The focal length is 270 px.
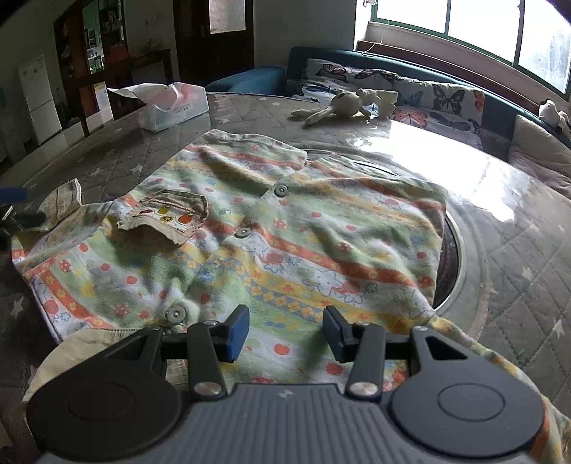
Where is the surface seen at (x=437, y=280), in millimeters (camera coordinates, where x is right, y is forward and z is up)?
(130, 200, -29)

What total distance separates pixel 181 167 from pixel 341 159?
0.205 metres

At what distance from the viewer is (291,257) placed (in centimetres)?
21.4

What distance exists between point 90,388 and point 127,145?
46.1cm

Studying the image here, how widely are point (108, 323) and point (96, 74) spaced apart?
2671 millimetres

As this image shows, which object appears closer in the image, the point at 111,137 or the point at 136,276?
the point at 136,276

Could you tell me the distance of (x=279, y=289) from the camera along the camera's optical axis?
191 millimetres

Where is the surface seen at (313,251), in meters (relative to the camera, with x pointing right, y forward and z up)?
(0.023, 0.218, -0.004)

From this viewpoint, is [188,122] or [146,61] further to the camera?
[146,61]

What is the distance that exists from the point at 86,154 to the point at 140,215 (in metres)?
0.321

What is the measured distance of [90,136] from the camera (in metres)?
0.458

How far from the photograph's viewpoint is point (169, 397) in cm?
4.9

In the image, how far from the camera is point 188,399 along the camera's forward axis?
53 millimetres

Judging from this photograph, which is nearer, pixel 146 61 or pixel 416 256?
pixel 416 256

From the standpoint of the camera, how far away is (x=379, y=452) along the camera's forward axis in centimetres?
3.5

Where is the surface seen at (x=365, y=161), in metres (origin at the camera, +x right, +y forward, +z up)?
(0.107, 0.331, 0.115)

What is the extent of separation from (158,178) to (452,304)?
32.9 cm

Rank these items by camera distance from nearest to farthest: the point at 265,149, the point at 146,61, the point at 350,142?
the point at 265,149, the point at 350,142, the point at 146,61

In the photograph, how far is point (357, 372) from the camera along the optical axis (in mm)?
63

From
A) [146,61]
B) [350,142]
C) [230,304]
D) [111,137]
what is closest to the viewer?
[230,304]

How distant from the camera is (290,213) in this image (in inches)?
9.83

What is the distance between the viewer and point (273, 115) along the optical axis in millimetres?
446

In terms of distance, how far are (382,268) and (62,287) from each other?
266mm
